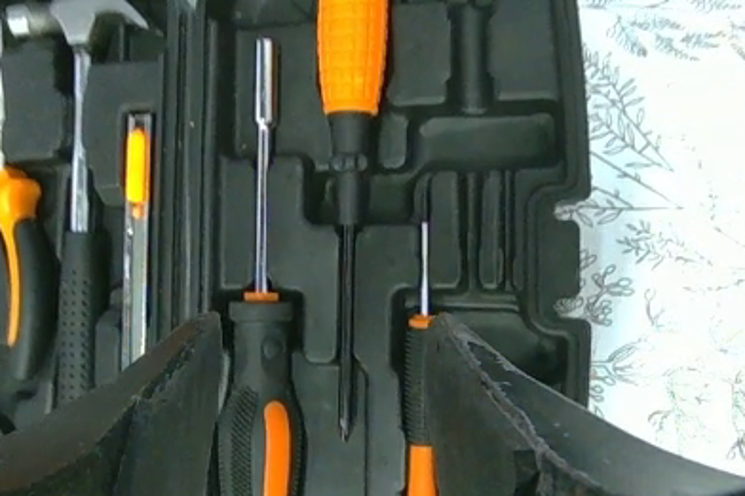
Direction to move the gripper sideways, toward the hammer near x=75, y=12: left.
Left/right direction to push the hammer near x=75, y=12 to the tool case near x=479, y=126: right.
In image terms, the vertical direction the tool case near x=479, y=126 must move to reach the hammer near x=75, y=12 is up.
